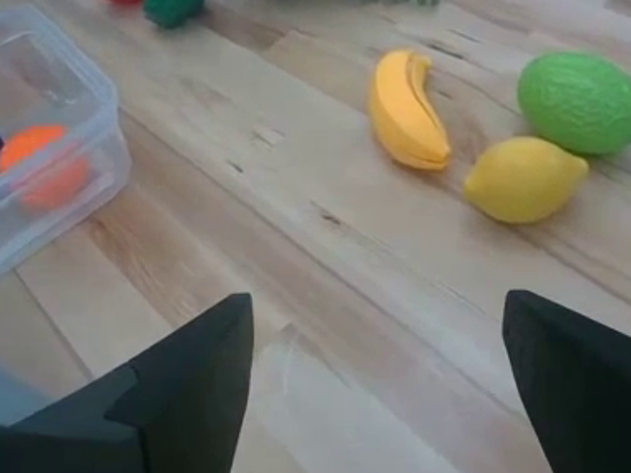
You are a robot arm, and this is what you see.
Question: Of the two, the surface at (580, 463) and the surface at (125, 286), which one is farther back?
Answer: the surface at (125, 286)

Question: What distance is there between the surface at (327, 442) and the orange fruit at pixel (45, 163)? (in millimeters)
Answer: 195 mm

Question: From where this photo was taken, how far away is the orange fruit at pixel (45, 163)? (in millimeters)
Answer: 276 mm

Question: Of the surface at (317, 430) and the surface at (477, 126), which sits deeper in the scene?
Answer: the surface at (477, 126)

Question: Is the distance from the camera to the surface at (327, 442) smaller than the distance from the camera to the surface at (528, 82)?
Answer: yes

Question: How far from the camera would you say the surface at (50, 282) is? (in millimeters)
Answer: 317 mm

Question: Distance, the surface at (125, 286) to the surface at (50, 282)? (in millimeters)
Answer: 48 mm

